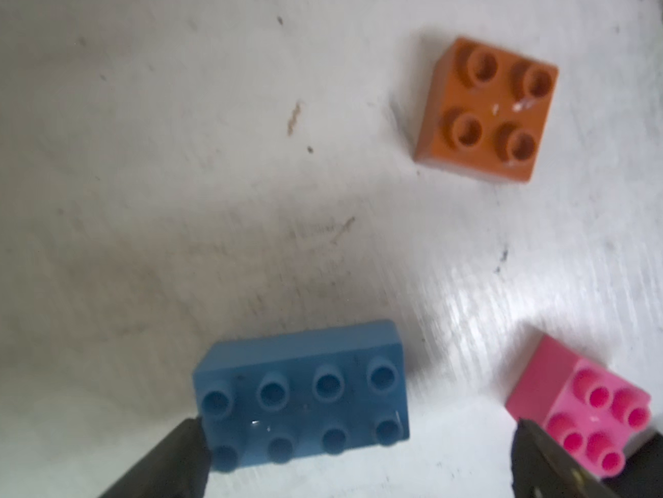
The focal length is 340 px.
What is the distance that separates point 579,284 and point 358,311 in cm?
8.3

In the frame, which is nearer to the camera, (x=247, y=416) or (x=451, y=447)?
(x=247, y=416)

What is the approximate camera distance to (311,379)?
0.10 metres

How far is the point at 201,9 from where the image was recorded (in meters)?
0.11

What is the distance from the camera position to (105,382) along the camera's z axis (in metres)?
0.12

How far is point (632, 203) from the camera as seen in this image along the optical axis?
0.380 feet

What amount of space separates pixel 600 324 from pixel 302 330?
113 millimetres

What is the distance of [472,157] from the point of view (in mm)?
95

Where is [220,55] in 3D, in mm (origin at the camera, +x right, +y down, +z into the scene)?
(-34, -56, 108)

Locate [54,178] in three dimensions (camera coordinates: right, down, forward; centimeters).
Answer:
(-8.6, -2.1, 11.4)

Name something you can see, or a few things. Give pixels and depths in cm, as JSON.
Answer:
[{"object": "long blue brick", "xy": [302, 394], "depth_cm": 10.1}]

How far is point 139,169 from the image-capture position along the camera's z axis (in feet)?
0.37

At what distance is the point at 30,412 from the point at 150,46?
12.0 cm

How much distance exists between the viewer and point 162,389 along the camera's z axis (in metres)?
0.12

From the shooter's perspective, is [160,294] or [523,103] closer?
[523,103]

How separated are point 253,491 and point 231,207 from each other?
0.323ft

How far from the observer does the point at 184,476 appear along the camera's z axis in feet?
0.28

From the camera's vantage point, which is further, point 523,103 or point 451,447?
point 451,447
